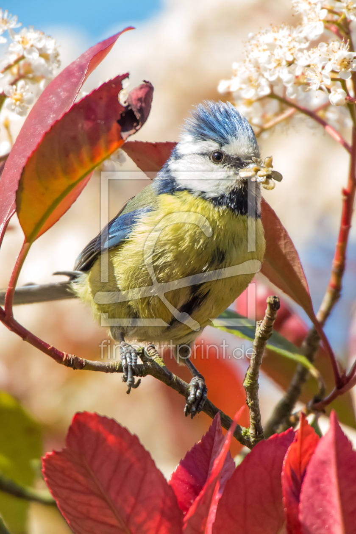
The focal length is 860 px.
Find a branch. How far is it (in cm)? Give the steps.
Pixel: (255, 368)
Edges: (252, 445), (269, 297)
Size in the image = sqrt((269 - 252)**2 + (445 - 297)**2) = 149 px
Real size ~ 3.9 cm
Distance = focal length * real size / size in the image = 860 * 3.9 / 149 = 22.5 cm
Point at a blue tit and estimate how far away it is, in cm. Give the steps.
Pixel: (179, 244)
Edges: (128, 392), (237, 112)
Size in the image = sqrt((237 - 128)**2 + (392 - 112)**2) = 300 px
Real size ~ 10.5 cm
Distance = focal length * real size / size in the image = 860 * 10.5 / 300 = 30.1 cm
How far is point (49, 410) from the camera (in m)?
0.36
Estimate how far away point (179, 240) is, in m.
0.29
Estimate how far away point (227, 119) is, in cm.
31.6
